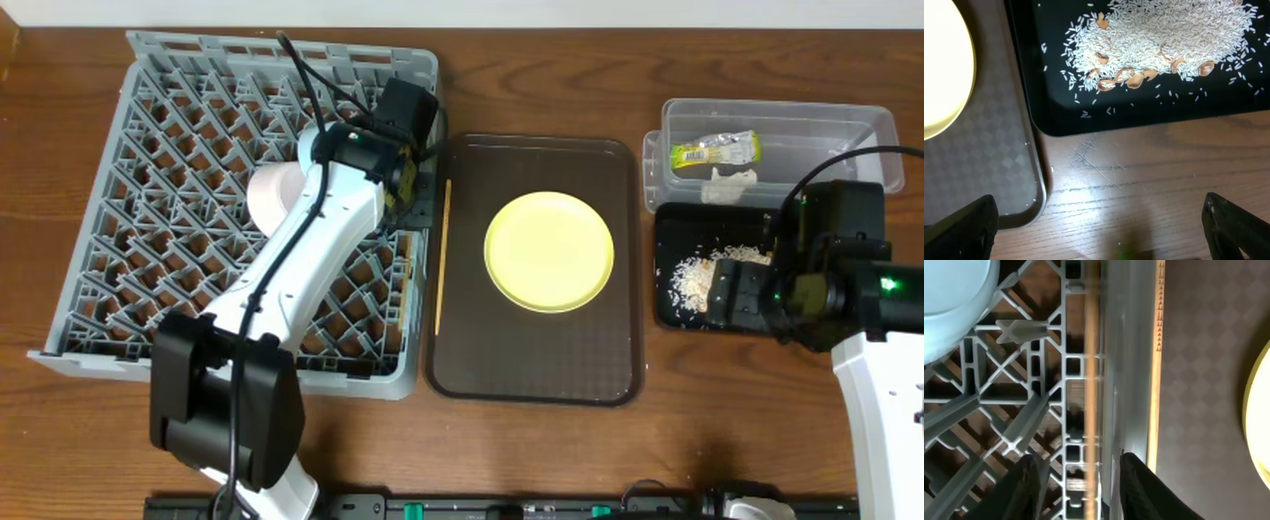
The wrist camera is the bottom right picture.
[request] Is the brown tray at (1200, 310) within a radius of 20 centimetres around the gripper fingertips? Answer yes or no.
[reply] Yes.
